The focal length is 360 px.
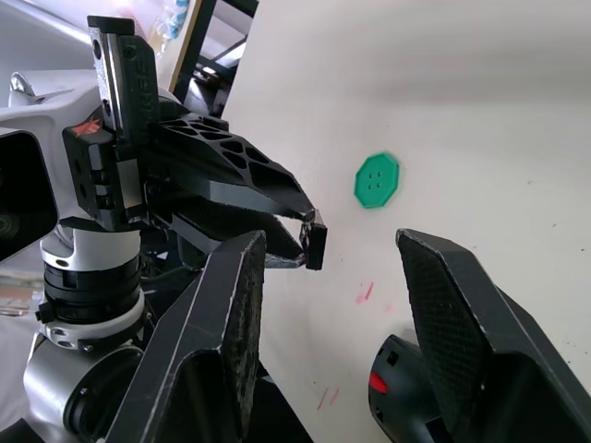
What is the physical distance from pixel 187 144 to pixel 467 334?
10.9cm

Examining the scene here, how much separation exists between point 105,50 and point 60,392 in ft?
0.796

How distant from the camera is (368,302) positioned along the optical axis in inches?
10.90

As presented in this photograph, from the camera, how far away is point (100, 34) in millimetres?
124

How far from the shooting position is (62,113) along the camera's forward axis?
0.486 ft

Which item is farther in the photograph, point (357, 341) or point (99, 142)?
point (357, 341)

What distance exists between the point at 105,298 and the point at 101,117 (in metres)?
0.161

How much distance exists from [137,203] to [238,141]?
0.168ft

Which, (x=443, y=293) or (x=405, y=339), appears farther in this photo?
(x=405, y=339)

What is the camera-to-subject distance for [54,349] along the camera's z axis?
27.0 centimetres

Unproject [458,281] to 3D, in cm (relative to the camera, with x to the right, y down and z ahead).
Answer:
(3.1, 1.2, 6.7)

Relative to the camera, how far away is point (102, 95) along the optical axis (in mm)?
139

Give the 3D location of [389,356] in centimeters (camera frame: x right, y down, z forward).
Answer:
(6.0, 8.7, 22.3)

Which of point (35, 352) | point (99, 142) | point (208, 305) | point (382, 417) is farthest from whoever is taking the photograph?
point (35, 352)

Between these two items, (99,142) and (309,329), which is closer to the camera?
(99,142)

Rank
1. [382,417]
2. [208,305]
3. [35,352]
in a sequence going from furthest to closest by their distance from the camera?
1. [35,352]
2. [382,417]
3. [208,305]

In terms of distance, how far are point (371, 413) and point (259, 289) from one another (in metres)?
0.189

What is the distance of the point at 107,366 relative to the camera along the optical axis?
26.8 centimetres

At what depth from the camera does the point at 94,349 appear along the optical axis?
270 mm

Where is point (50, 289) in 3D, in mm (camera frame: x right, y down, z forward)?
(-171, 51, 251)

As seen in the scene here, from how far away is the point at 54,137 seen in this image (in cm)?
14.7

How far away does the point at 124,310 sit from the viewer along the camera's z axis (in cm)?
27.7

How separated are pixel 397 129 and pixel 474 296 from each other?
9.95 inches
